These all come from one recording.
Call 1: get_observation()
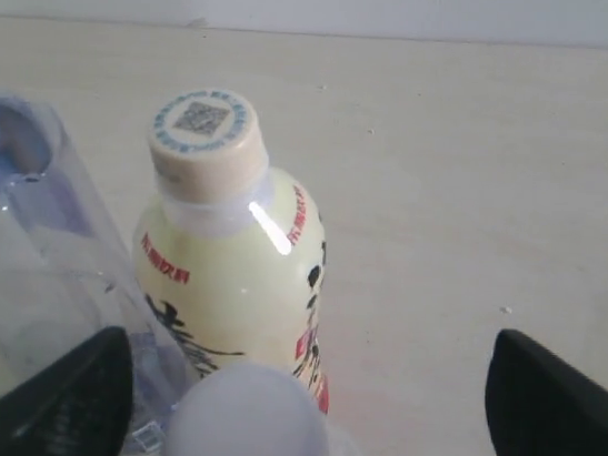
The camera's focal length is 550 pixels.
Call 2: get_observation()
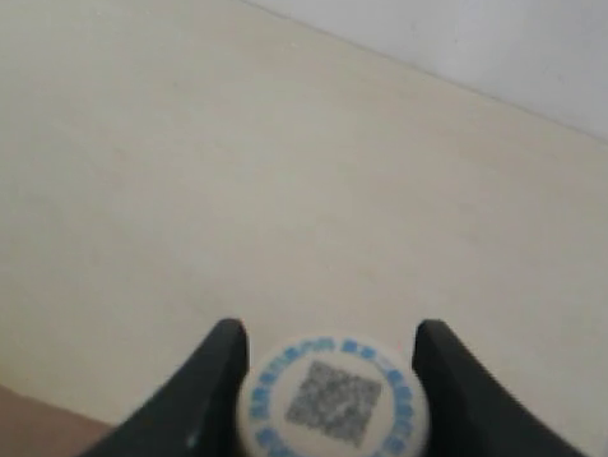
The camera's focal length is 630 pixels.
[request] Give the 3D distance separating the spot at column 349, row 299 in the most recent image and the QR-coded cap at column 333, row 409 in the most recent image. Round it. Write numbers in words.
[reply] Fourteen inches
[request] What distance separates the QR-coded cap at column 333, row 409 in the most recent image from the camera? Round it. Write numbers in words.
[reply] Four inches
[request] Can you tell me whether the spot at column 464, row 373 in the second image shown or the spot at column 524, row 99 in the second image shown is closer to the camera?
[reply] The spot at column 464, row 373 in the second image shown
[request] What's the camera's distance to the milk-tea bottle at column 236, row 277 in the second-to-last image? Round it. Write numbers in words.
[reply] Six inches
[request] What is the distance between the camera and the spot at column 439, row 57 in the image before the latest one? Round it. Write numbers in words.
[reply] Twenty-one inches
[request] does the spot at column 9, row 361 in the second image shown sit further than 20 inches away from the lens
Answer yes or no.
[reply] No
